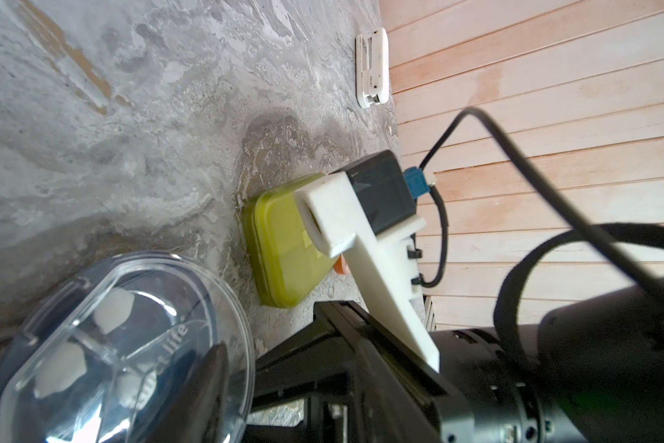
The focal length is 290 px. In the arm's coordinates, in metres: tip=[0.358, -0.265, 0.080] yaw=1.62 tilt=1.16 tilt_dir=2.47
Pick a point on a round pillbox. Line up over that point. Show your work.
Round pillbox: at (117, 351)
Where the gripper would land: (198, 340)
Error right in the picture ≈ -0.029 m
Error up in the picture ≈ 0.000 m
Picture right, in the arm's axes = (cos(yaw), sin(yaw)) = (cos(1.62), sin(1.62)) = (-0.049, 0.999)
Picture up, in the arm's axes = (-sin(yaw), cos(yaw)) = (-0.999, -0.049)
Move = error right × picture right + error up × picture up = -0.029 × (-0.049, 0.999) + 0.000 × (-0.999, -0.049) = (0.001, -0.029) m
Target = tip + move = (0.358, -0.265) + (0.001, -0.029) = (0.359, -0.294) m
Distance to move = √(0.001² + (-0.029)²) = 0.029 m
Lined up before the move (within 0.02 m)? 0.029 ≥ 0.02, so no
